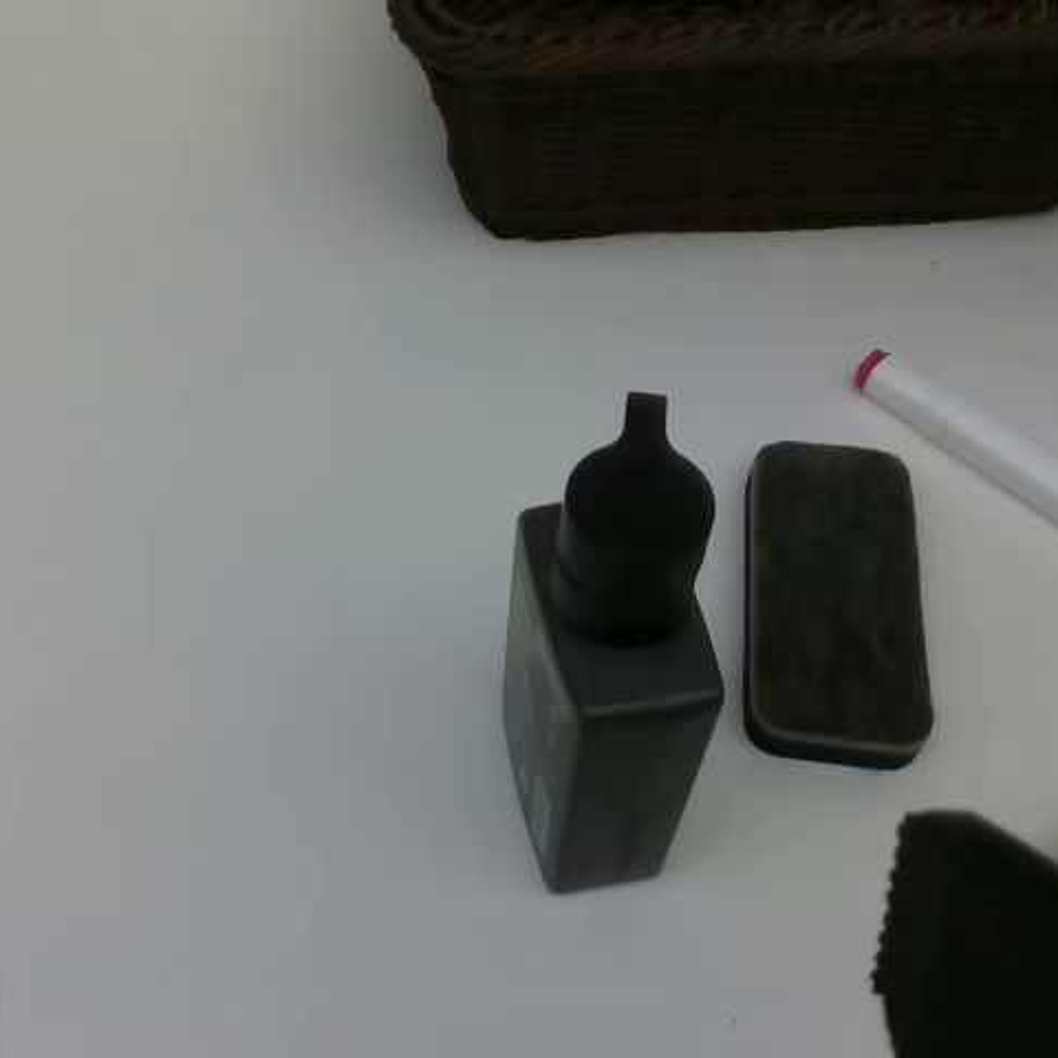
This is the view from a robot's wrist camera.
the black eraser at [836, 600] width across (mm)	52
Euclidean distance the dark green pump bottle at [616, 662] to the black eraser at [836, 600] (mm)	137
